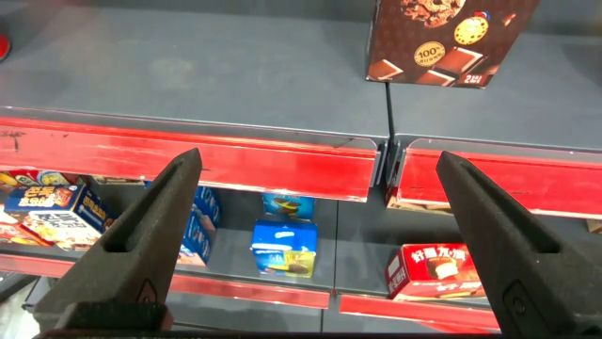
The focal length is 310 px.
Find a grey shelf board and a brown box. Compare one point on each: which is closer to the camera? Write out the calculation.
Grey shelf board: pixel (249, 64), depth ~ 24.5 cm
Brown box: pixel (442, 40), depth ~ 19.7 cm
Compare the depths: 19.7 < 24.5
Closer: brown box
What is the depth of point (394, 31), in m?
0.196
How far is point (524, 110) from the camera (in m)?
0.212
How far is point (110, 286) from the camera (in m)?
0.067
